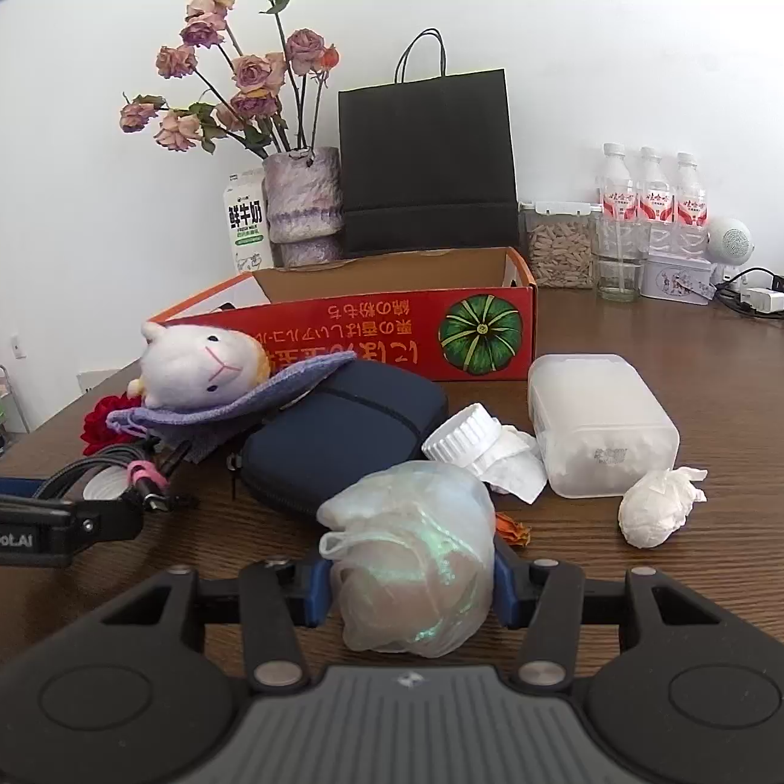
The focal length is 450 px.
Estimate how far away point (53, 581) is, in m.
0.180
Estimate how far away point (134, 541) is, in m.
0.207
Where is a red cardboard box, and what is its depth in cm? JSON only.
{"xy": [388, 331], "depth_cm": 31.9}
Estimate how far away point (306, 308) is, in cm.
31.4
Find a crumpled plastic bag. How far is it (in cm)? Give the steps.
Location: (412, 555)
Edge pixels: (327, 559), (494, 559)
Size in the image = 494 − 327 = 167 px
Real size ≈ 4.4 cm
Depth = focal length × real size ÷ size in the image = 450 × 4.4 ÷ 167 = 11.9 cm
